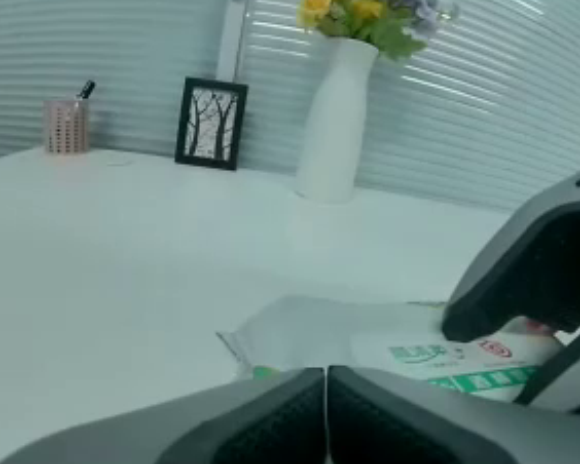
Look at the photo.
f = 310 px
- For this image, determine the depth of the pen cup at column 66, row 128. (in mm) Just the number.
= 481
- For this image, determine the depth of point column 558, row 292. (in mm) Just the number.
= 126
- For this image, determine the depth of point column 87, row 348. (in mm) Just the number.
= 150
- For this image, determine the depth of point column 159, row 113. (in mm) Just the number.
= 574
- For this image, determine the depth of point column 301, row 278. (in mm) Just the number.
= 254
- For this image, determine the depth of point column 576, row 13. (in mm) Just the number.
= 448
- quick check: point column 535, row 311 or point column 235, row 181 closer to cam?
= point column 535, row 311
